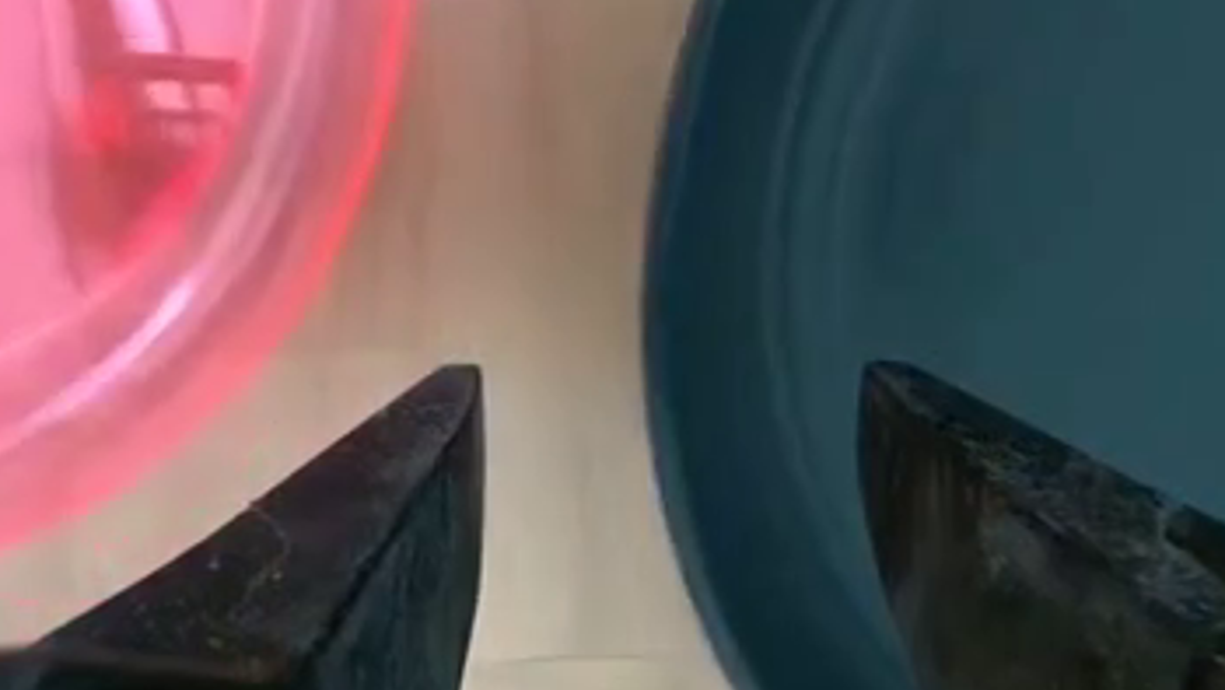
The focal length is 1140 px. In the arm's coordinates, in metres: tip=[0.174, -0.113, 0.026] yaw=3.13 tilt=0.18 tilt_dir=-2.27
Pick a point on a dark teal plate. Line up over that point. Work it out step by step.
Dark teal plate: at (1181, 131)
Going straight down, the gripper lands at: (648, 360)
Offset right in the image ≈ 0.064 m
Offset up in the image ≈ 0.025 m
Image right, in the arm's axes = (cos(yaw), sin(yaw)) = (cos(3.13), sin(3.13)) = (-1.000, 0.012)
Image up, in the arm's axes = (-sin(yaw), cos(yaw)) = (-0.012, -1.000)
Move = offset right * image right + offset up * image up = 0.064 * (-1.000, 0.012) + 0.025 * (-0.012, -1.000) = (-0.064, -0.024) m
Goal = tip + move = (0.174, -0.113) + (-0.064, -0.024) = (0.110, -0.137) m
Length of the move = sqrt((-0.064)^2 + (-0.024)^2) = 0.068 m
Lined up already (within 0.02 m)? 0.068 >= 0.02, so no
